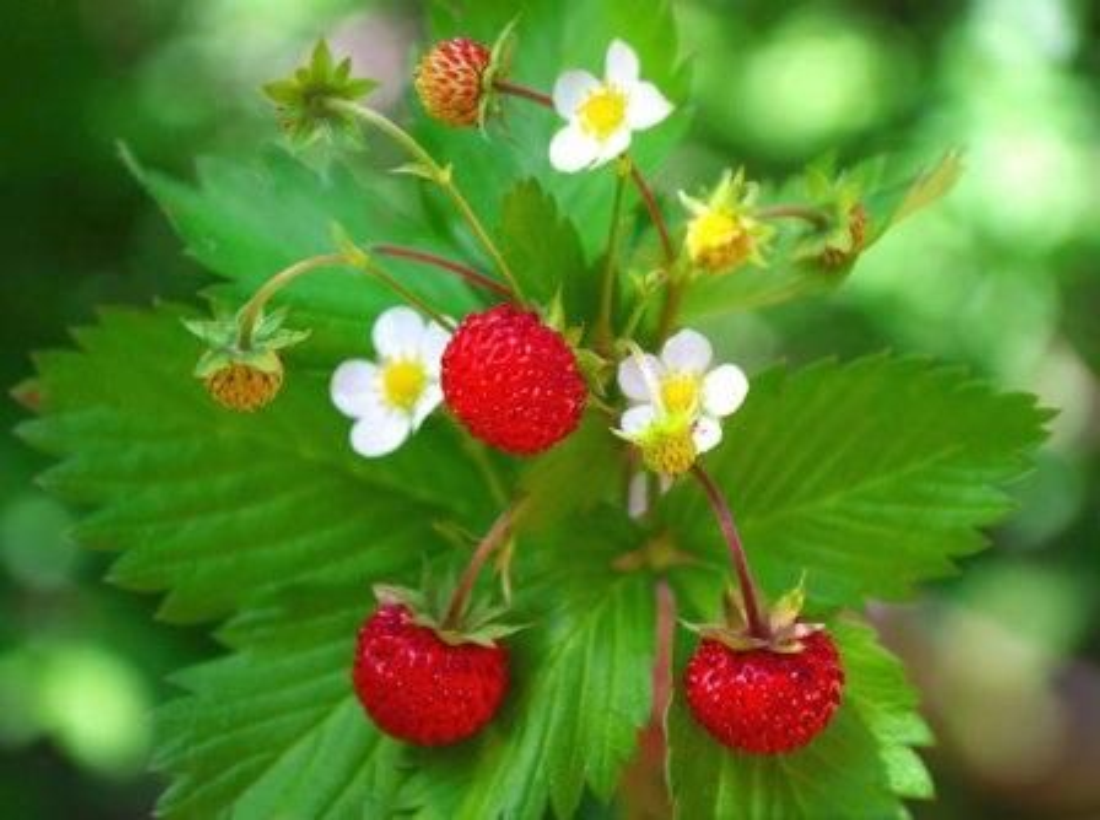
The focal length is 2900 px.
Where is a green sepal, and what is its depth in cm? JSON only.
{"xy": [435, 612], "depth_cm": 24.6}
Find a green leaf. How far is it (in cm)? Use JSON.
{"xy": [229, 472], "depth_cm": 26.6}
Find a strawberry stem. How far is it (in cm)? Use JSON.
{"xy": [435, 177], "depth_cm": 23.2}
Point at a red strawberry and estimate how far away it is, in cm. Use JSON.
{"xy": [764, 693], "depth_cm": 23.3}
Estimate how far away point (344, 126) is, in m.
0.236
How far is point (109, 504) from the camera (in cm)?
26.6
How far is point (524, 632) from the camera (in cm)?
25.3
